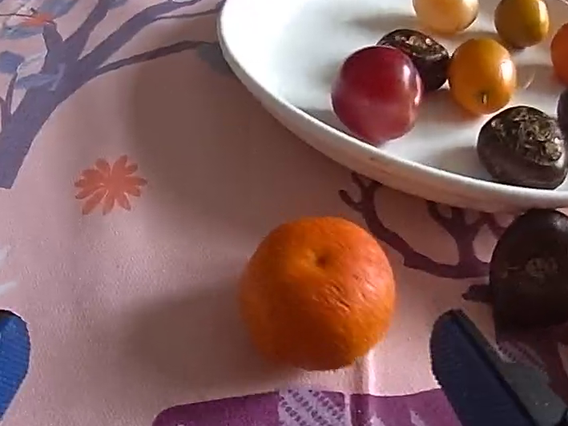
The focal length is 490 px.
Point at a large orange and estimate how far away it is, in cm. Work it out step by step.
Location: (317, 286)
Edges: (239, 293), (394, 293)
Size in the image = 394 - 239 = 155 px
Real size ≈ 4.4 cm
Distance = focal length · real size / size in the image = 490 · 4.4 / 155 = 13.9 cm
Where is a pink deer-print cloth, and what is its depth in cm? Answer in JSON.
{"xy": [42, 138], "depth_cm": 23.8}
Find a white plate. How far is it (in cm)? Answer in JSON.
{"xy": [291, 26], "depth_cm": 28.2}
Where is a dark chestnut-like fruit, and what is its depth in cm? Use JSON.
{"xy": [545, 257], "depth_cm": 14.3}
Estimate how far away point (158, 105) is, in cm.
25.0
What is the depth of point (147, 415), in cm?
13.9
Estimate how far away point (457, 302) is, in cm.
16.1
